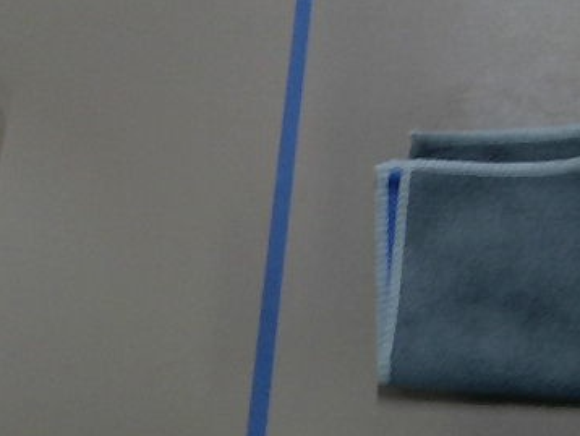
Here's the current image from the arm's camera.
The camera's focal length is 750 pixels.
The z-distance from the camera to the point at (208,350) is 15 in.
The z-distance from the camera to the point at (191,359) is 15 in.
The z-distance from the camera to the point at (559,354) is 13 in.
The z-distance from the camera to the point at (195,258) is 16 in.
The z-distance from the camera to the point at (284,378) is 14 in.
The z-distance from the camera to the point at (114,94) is 18 in.
